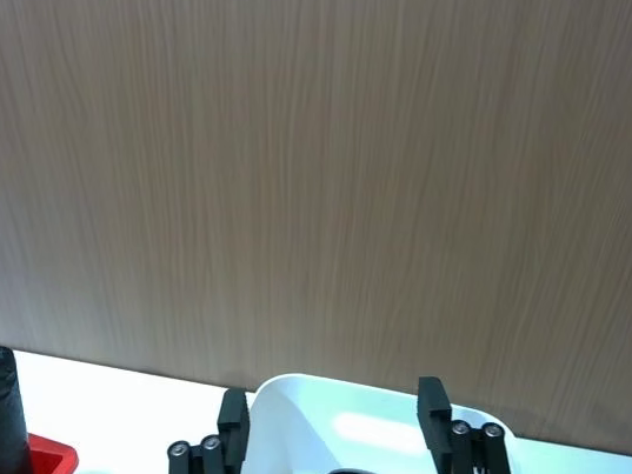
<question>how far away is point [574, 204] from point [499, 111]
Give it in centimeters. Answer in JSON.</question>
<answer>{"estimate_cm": 9.5}</answer>
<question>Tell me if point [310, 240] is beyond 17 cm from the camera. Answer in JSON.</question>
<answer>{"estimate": true}</answer>
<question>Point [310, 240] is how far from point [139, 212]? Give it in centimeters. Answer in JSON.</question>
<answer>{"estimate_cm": 16.3}</answer>
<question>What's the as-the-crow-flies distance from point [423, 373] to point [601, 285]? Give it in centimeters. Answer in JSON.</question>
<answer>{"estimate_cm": 17.9}</answer>
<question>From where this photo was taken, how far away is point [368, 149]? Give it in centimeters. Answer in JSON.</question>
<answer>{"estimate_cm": 36.7}</answer>
